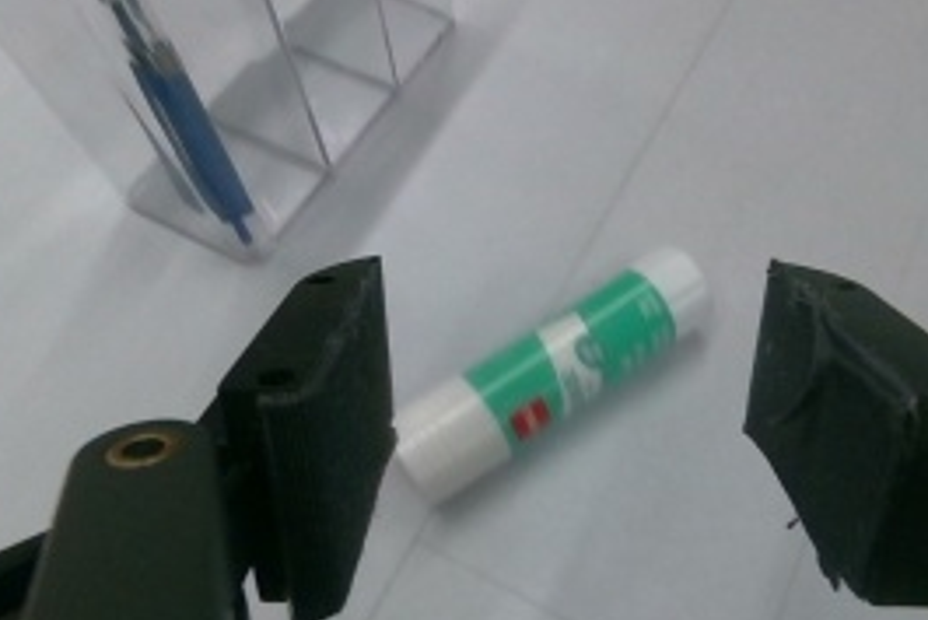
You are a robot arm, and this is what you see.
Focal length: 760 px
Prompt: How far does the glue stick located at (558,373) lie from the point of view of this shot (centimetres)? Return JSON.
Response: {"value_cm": 20}

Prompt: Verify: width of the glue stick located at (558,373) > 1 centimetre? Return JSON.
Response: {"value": true}

